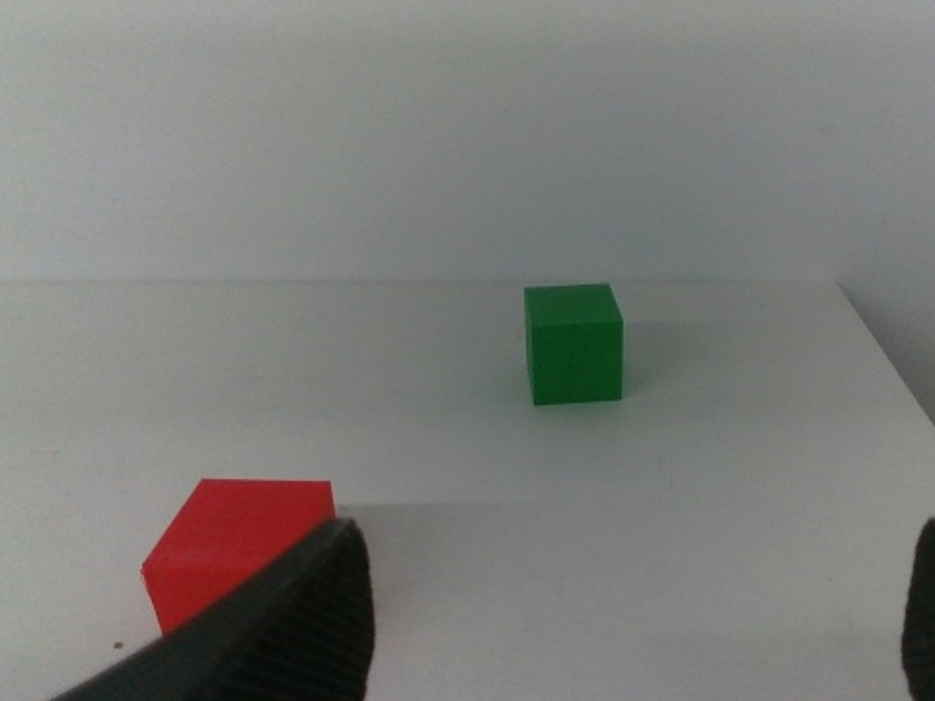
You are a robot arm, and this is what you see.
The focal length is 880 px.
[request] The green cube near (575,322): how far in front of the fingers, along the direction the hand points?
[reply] I'd say 33.6 centimetres.
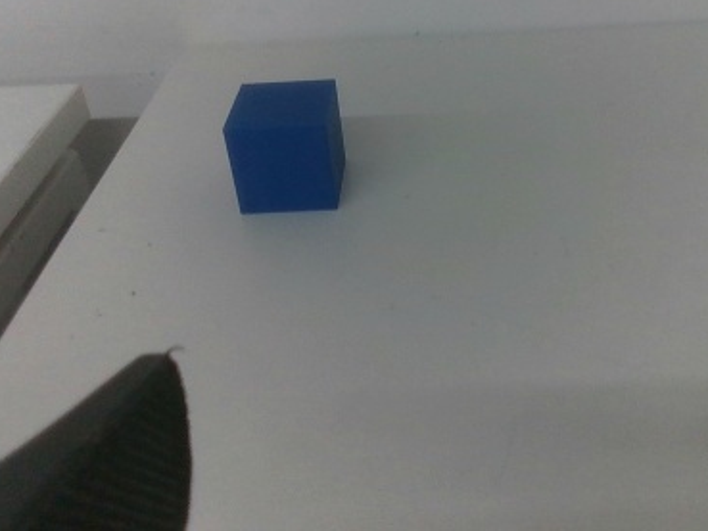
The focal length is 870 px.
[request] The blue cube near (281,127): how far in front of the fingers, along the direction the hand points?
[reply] I'd say 28.8 centimetres.
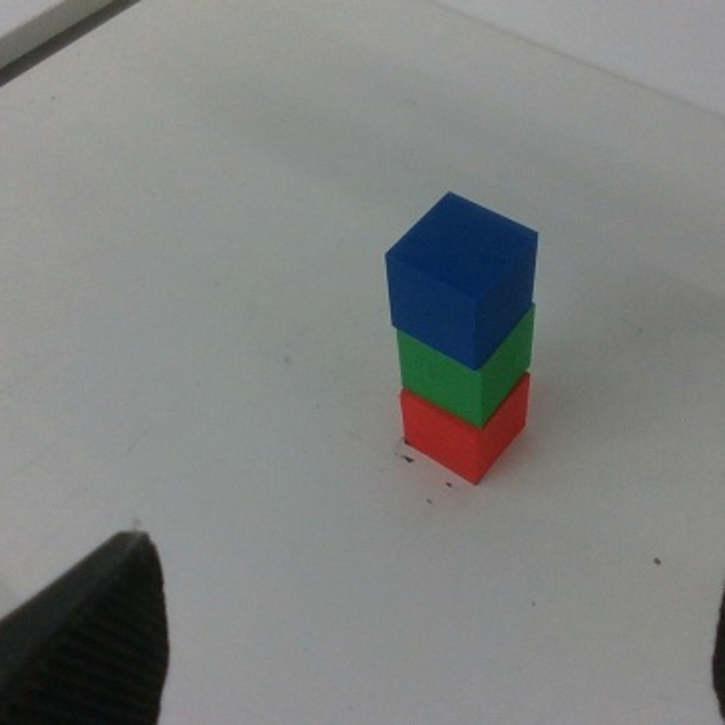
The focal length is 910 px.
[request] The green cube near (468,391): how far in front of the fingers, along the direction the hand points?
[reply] I'd say 30.2 centimetres.
